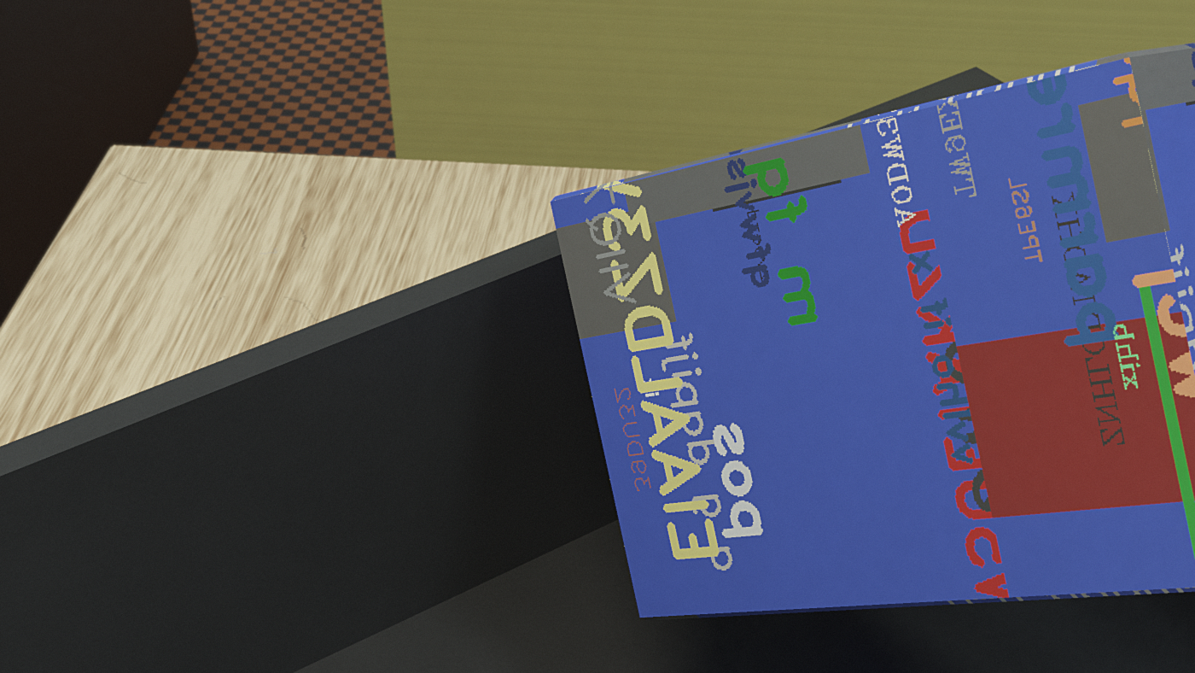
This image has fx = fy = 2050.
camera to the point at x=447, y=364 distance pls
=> 38.0 centimeters.
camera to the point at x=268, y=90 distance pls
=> 243.0 centimeters.
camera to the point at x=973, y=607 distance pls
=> 40.7 centimeters.
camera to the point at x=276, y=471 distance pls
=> 36.9 centimeters.
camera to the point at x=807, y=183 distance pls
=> 32.0 centimeters.
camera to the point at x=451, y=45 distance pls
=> 93.5 centimeters.
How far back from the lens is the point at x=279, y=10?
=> 259.3 centimeters.
